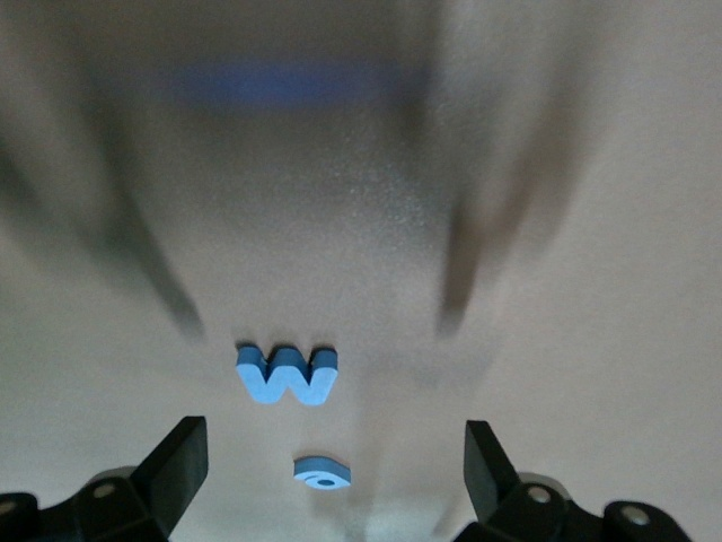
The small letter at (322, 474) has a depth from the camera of 25 centimetres.
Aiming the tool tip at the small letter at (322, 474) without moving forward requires 1 centimetre to the left and 6 centimetres down.
